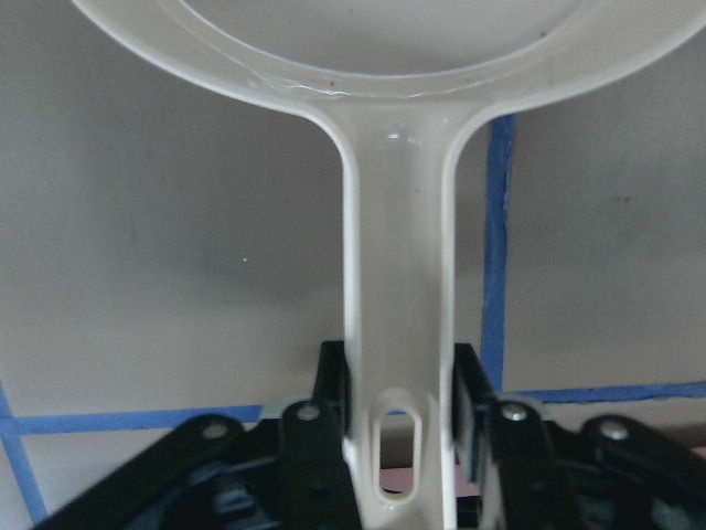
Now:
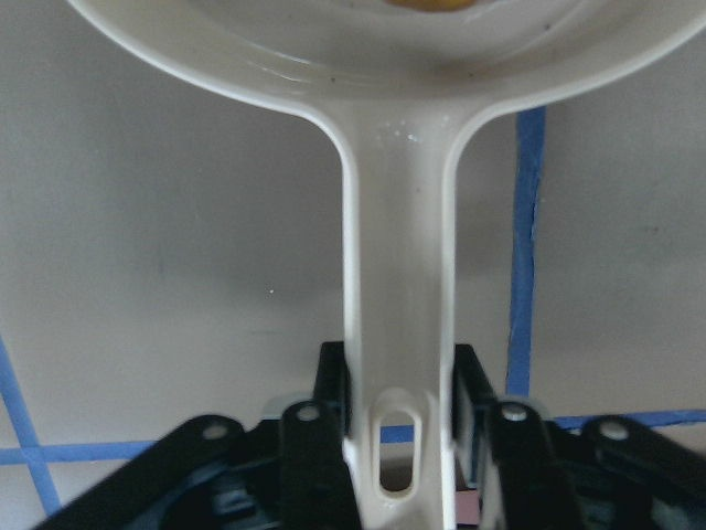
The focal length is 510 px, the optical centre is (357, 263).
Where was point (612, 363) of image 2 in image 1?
[584, 337]
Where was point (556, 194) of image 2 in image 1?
[527, 167]
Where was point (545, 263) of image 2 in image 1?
[517, 235]
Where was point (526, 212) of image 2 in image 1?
[498, 184]
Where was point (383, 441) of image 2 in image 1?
hidden
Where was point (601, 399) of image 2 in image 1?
[574, 373]
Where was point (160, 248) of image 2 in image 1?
[133, 218]
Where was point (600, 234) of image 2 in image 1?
[571, 207]
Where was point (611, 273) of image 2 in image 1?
[583, 246]
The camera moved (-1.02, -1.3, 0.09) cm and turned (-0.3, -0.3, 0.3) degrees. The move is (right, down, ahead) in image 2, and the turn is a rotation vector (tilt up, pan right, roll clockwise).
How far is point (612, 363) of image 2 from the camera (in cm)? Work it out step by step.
Same point in image 1: (584, 337)
Lens distortion: small
Corrected for the turn = (584, 337) rotated by (0.3, 0.3, -0.3) degrees = (587, 333)
Parallax in y = 333 − 363 = -30 px
Pixels from centre = 333 − 263 = 70 px
Depth = (focal length × move down − pixels from centre × move ahead) / parallax = (510 × (-1.3) − 70 × 0.09) / (-30) = (-663 − 6.3) / (-30) = -669.3 / (-30) = 22.3 cm
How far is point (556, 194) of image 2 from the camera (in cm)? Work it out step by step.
Same point in image 1: (527, 167)
Lens distortion: small
Corrected for the turn = (527, 167) rotated by (0.3, 0.3, -0.3) degrees = (530, 163)
Parallax in y = 163 − 194 = -31 px
Pixels from centre = 163 − 263 = -100 px
Depth = (focal length × move down − pixels from centre × move ahead) / parallax = (510 × (-1.3) − (-100) × 0.09) / (-31) = (-663 − (-9)) / (-31) = -654 / (-31) = 21.1 cm
